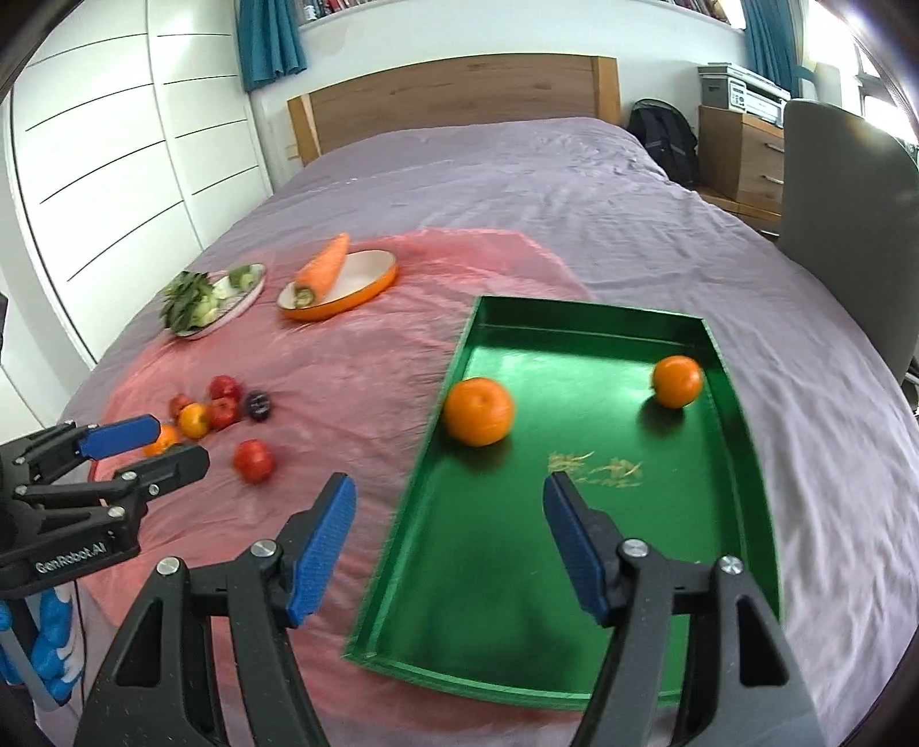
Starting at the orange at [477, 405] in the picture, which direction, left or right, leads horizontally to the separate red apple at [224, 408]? Left.
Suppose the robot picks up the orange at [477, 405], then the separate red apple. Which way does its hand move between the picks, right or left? Left.
